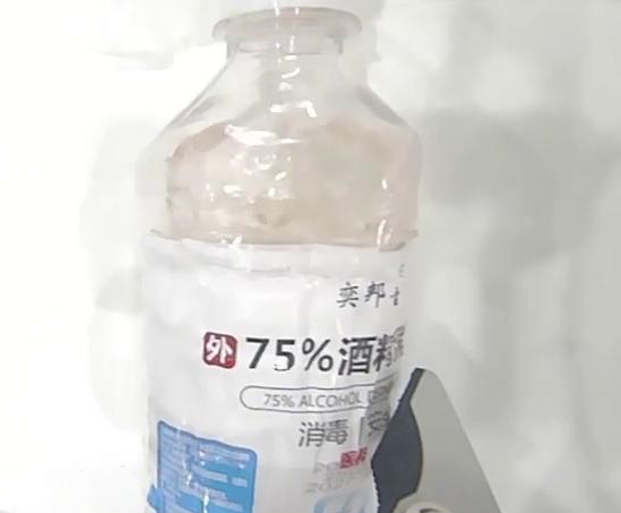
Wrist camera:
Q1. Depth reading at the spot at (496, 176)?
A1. 16.2 cm.

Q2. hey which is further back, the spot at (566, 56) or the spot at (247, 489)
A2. The spot at (566, 56).

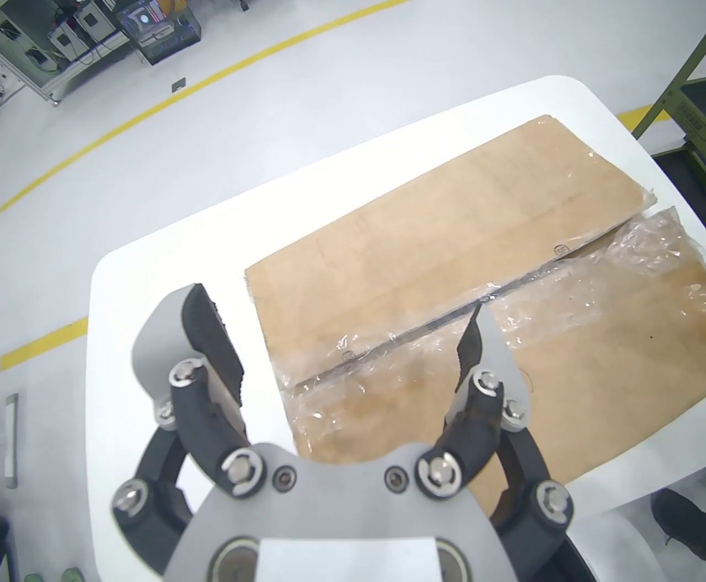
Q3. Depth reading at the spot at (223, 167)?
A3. 140.8 cm.

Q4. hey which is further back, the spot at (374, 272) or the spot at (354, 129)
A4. The spot at (354, 129).

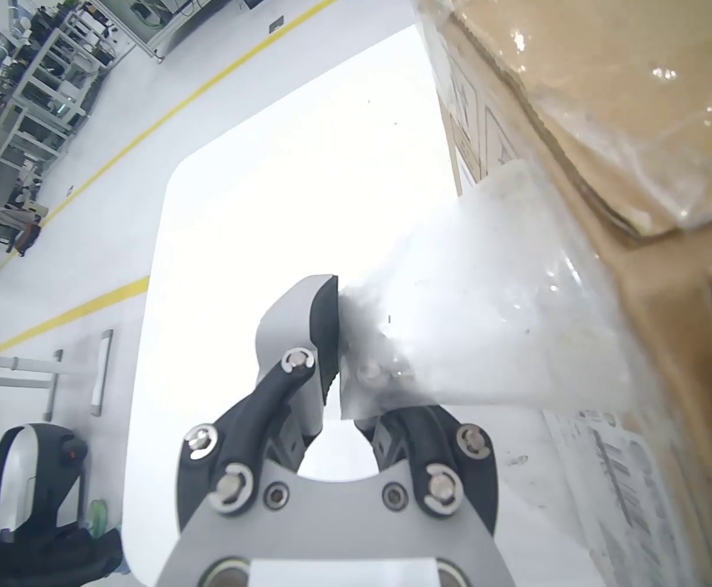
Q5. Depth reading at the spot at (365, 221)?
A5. 26.7 cm.

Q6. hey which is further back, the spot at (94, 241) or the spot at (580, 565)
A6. The spot at (94, 241).

